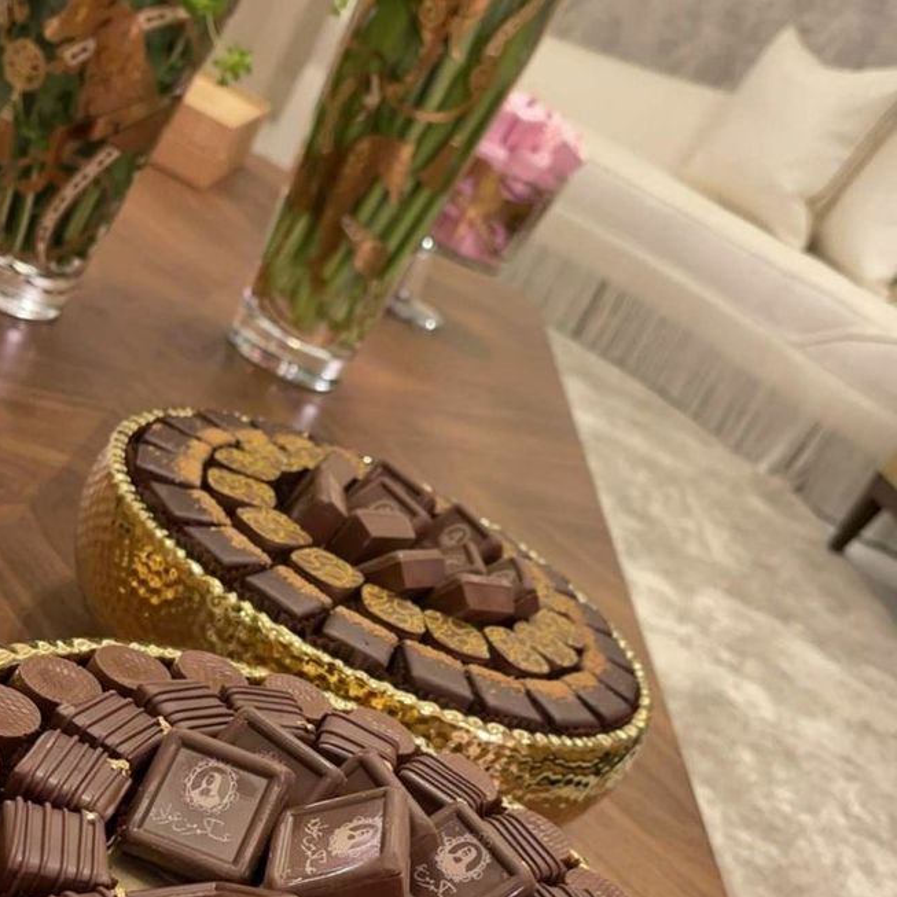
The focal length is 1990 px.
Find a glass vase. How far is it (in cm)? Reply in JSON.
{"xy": [412, 84], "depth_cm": 110.2}
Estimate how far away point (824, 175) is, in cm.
344.4
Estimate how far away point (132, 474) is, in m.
0.84
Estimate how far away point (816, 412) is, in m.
3.21
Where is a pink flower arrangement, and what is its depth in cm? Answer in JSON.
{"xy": [508, 179], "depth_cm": 163.8}
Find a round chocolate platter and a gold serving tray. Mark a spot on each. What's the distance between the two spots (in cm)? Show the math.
Round chocolate platter: pixel (361, 592), depth ≈ 84.4 cm
Gold serving tray: pixel (247, 636), depth ≈ 79.6 cm
Gap across the image ≈ 4.8 cm
Depth gap = 84.4 − 79.6 = 4.8 cm
Total distance = √(gap across the image² + depth gap²) = √(4.8² + 4.8²) = 6.8 cm
